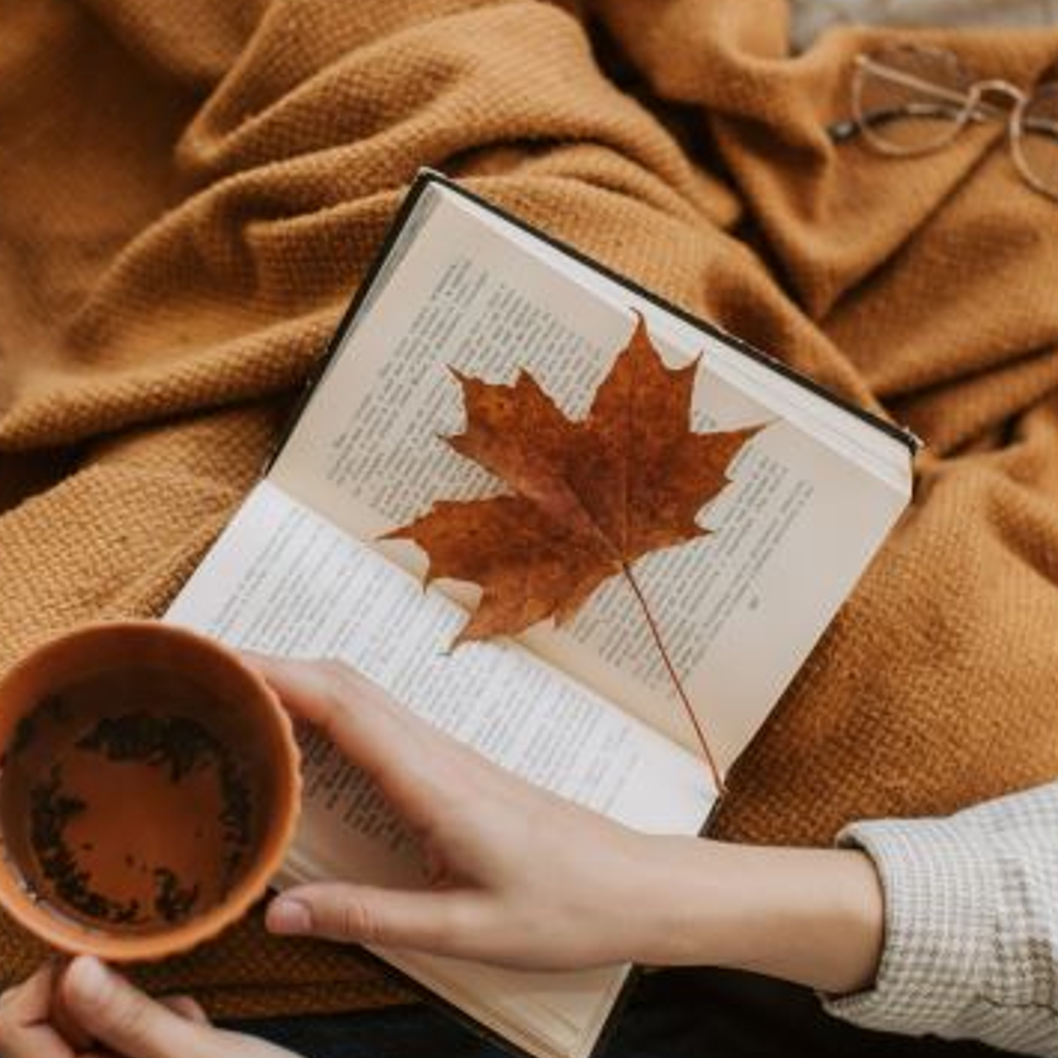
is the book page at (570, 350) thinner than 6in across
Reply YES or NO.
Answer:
YES
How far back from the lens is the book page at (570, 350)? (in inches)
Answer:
41.2in
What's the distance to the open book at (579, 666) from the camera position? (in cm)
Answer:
105.3cm
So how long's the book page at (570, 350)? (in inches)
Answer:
7.4in
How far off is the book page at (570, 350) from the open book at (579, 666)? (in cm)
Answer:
10.8cm
